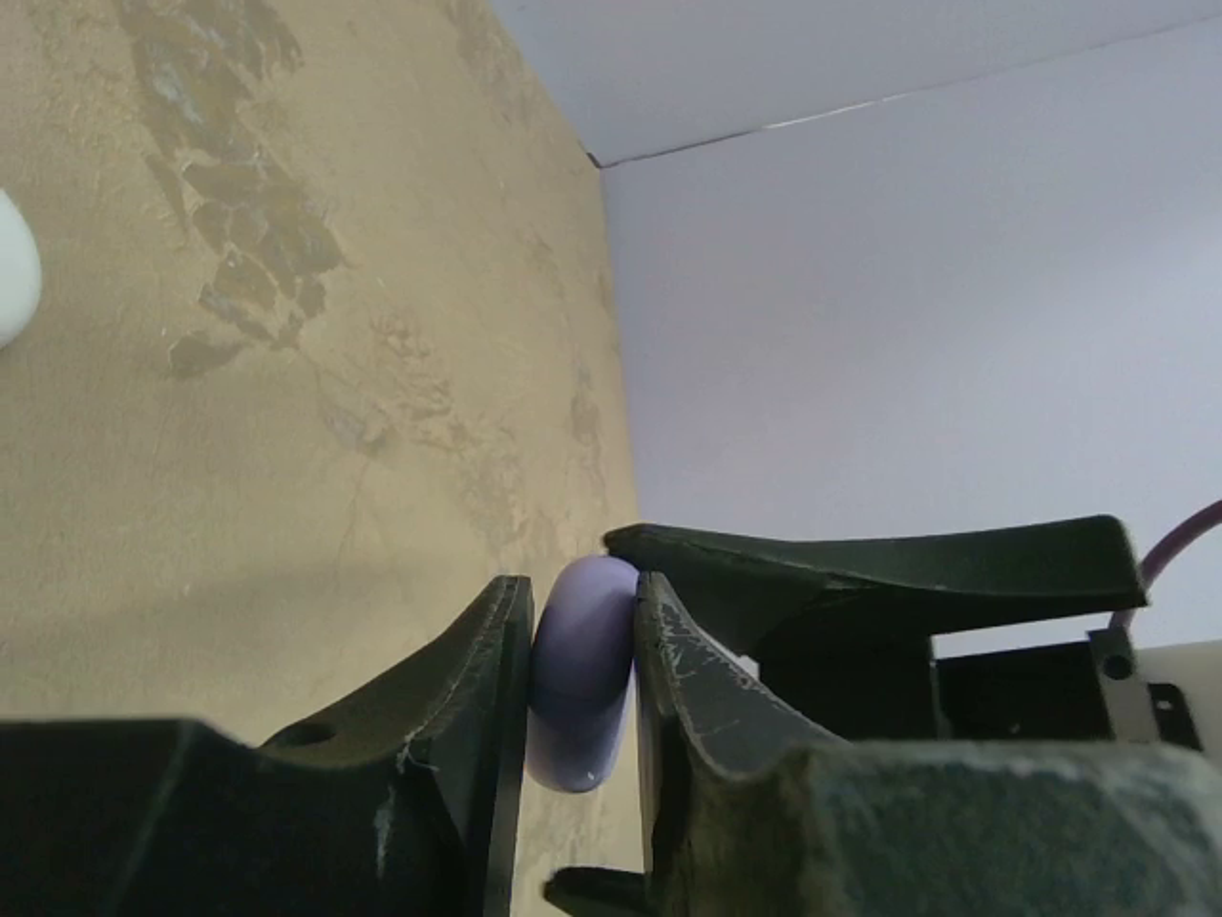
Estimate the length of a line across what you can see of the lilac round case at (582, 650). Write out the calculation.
Physical span ≈ 4.5 cm
Endpoints: (573, 792), (588, 557)
Apparent span = √((588 − 573)² + (792 − 557)²) = 235 px
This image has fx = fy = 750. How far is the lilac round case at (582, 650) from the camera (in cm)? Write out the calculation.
Distance from the camera = focal length × physical span ÷ apparent span = 750 × 4.5 ÷ 235 = 14.4 cm
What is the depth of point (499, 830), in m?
0.104
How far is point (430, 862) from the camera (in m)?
0.067
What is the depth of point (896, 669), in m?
0.194
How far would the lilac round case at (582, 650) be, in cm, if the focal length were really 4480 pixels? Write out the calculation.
Distance from the camera = focal length × physical span ÷ apparent span = 4480 × 4.5 ÷ 235 = 85.8 cm
